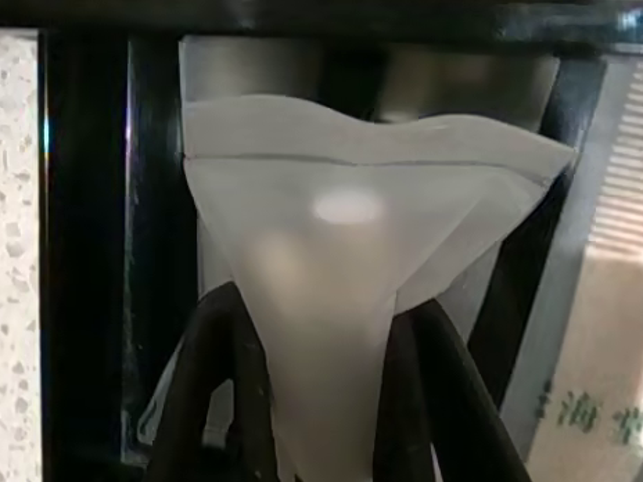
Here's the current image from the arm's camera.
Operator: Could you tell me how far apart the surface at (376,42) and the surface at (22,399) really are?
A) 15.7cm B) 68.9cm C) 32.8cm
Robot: A
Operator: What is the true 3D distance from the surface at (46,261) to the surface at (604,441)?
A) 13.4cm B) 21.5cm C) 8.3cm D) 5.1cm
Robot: A
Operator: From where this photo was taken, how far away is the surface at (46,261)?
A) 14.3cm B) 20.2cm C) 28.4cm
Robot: B
